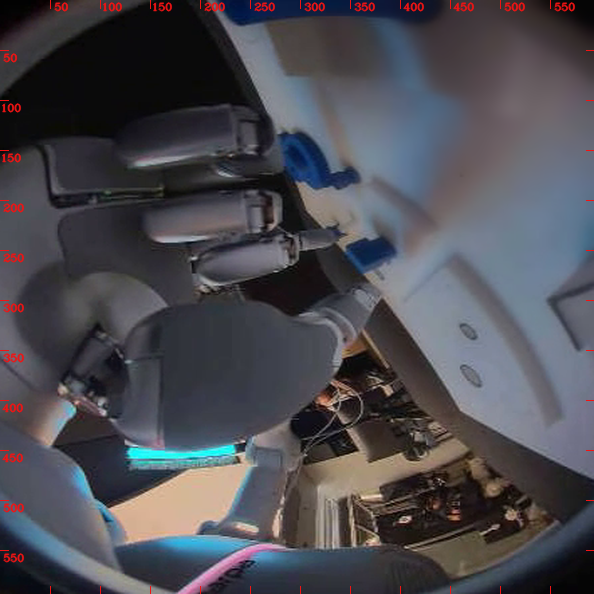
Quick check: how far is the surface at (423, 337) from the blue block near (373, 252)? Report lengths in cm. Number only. 11
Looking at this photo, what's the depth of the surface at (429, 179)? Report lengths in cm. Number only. 6
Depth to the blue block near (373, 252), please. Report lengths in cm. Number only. 12
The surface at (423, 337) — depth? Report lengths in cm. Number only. 17
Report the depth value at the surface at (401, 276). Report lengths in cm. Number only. 14
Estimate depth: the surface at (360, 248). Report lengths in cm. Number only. 13
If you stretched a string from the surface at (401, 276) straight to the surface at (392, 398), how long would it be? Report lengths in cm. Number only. 65
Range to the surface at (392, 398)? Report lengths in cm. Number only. 60
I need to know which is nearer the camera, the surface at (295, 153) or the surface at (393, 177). surface at (393, 177)
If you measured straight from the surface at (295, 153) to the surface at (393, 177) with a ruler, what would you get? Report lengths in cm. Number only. 10
